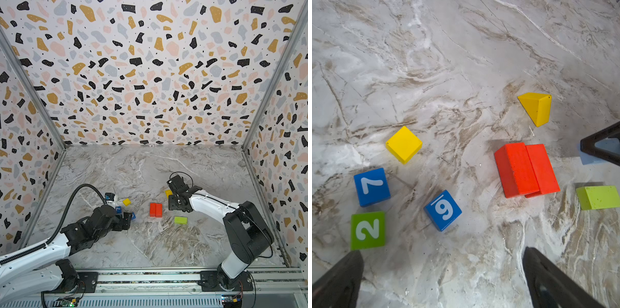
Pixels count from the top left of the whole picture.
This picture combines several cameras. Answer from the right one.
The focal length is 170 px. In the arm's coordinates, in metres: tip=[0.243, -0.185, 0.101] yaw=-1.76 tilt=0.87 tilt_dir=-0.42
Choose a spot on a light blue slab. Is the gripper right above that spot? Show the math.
Light blue slab: pixel (600, 149)
Spot straight below the gripper: (419, 249)
Gap right in the image ~ 0.206 m
Gap up in the image ~ 0.100 m
Image right, in the arm's axes = (cos(yaw), sin(yaw)) = (cos(-1.76), sin(-1.76)) = (-0.188, -0.982)
Image up, in the arm's axes = (-sin(yaw), cos(yaw)) = (0.982, -0.188)
Move = gap right * image right + gap up * image up = 0.206 * (-0.188, -0.982) + 0.100 * (0.982, -0.188) = (0.059, -0.221) m
New position = tip + move = (0.243, -0.185) + (0.059, -0.221) = (0.302, -0.406) m
Length of the move = sqrt(0.059**2 + (-0.221)**2) = 0.229 m
Lined up (within 0.02 m)? 0.229 >= 0.02, so no
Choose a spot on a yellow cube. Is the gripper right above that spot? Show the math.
Yellow cube: pixel (404, 144)
Spot straight below the gripper: (419, 249)
Gap right in the image ~ -0.024 m
Gap up in the image ~ 0.103 m
Image right, in the arm's axes = (cos(yaw), sin(yaw)) = (cos(-1.76), sin(-1.76)) = (-0.188, -0.982)
Image up, in the arm's axes = (-sin(yaw), cos(yaw)) = (0.982, -0.188)
Move = gap right * image right + gap up * image up = -0.024 * (-0.188, -0.982) + 0.103 * (0.982, -0.188) = (0.106, 0.004) m
New position = tip + move = (0.243, -0.185) + (0.106, 0.004) = (0.349, -0.181) m
Length of the move = sqrt(0.106**2 + 0.004**2) = 0.106 m
Lined up (within 0.02 m)? 0.106 >= 0.02, so no
